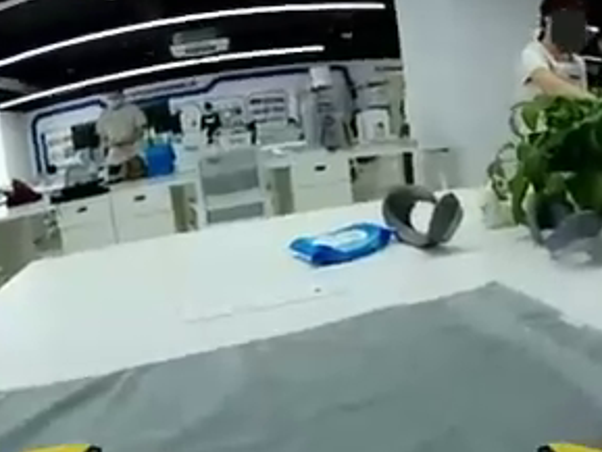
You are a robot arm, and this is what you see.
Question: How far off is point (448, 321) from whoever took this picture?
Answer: Roughly 49.8cm

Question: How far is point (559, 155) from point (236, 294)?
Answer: Roughly 60.6cm

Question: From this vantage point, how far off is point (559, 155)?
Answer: Roughly 68.1cm

